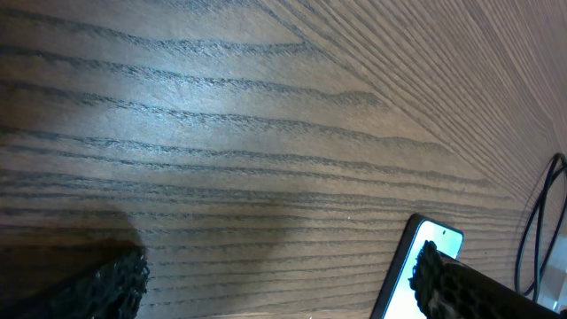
Looking down the gripper's axis, the fingertips are behind the phone by 5.8 centimetres.
According to the wrist camera, the phone sits relative to the claw's center line at 9.8 centimetres down.
Seen from the wrist camera, the phone is offset from the fingertips by 7.6 centimetres right.
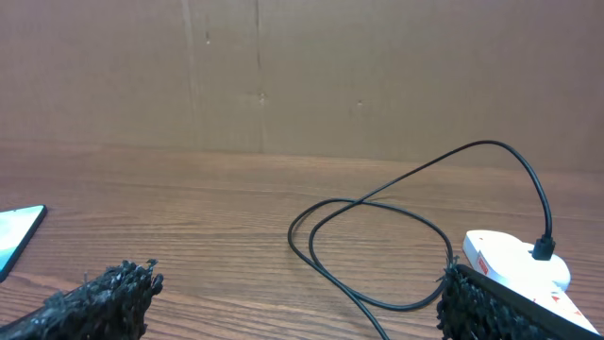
Looking down the gripper's axis, the fingertips are behind the connector by 15.9 centimetres.
Seen from the wrist camera, the connector is offset from the fingertips by 22.9 centimetres right.
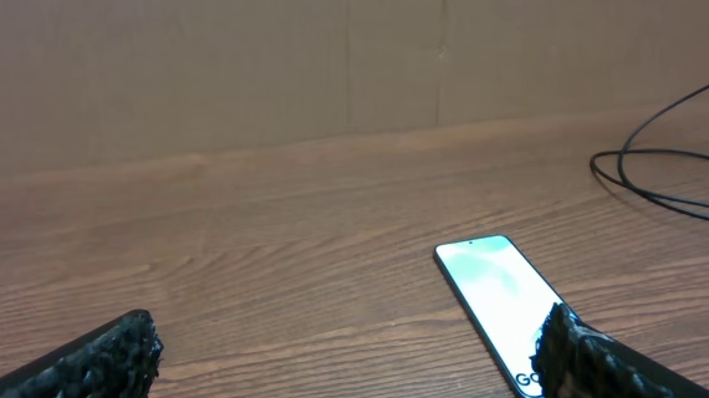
Looking down the gripper's axis, the fingertips are behind the phone by 17.9 centimetres.
Seen from the wrist camera, the phone is offset from the fingertips by 12.1 centimetres right.
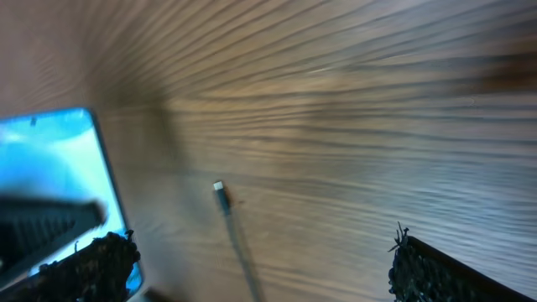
Looking down the gripper's axis, the fingertips are behind the phone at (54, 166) by 9.7 centimetres.
Seen from the wrist camera, the phone is offset from the fingertips by 15.1 centimetres left.
